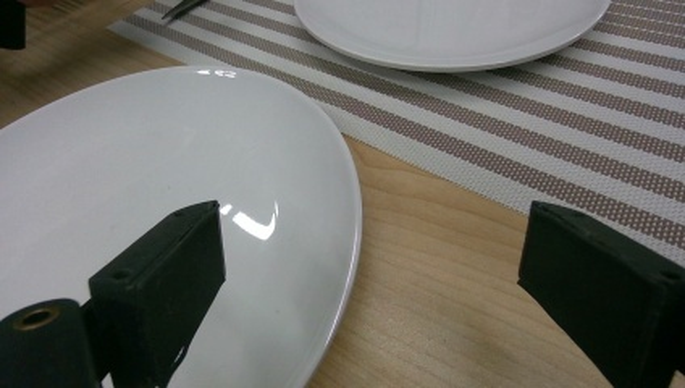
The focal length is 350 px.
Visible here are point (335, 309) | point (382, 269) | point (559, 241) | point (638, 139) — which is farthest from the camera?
point (638, 139)

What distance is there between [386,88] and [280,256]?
0.387 feet

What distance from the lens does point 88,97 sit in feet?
0.627

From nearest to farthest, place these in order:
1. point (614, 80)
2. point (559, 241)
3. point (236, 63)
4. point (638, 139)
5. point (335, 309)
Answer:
point (559, 241) → point (335, 309) → point (638, 139) → point (614, 80) → point (236, 63)

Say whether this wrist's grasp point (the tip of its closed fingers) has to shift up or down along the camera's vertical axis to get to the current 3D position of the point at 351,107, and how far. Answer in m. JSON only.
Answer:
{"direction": "up", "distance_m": 0.055}

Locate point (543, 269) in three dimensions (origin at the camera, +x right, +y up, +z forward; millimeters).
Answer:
(50, -19, 86)

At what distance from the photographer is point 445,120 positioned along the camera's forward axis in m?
0.184

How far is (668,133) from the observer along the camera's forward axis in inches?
6.45

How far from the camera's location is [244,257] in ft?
0.471

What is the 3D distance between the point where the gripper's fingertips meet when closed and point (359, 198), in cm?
2.0

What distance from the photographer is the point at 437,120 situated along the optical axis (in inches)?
7.26

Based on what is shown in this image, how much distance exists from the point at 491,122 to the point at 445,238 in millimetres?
74

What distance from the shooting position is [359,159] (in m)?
0.175

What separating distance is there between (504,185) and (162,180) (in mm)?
163

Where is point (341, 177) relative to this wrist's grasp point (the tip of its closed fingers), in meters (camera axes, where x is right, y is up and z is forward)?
(-0.009, 0.013, 0.029)

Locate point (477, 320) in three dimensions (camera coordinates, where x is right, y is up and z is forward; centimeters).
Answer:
(4.9, -4.6, 12.5)

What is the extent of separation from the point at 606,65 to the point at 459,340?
179mm

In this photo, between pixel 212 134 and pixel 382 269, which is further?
pixel 212 134

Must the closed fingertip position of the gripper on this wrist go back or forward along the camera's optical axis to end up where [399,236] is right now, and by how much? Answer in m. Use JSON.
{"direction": "forward", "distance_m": 0.036}

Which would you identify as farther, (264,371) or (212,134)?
(212,134)

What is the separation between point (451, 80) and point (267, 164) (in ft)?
0.381

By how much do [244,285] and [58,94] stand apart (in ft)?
0.691

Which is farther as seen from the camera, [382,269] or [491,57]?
[491,57]

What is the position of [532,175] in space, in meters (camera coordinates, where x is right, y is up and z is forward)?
(0.086, 0.008, 0.158)

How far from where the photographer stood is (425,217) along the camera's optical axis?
0.499 feet

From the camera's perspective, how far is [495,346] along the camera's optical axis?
120 mm

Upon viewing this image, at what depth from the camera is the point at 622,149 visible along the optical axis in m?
0.161
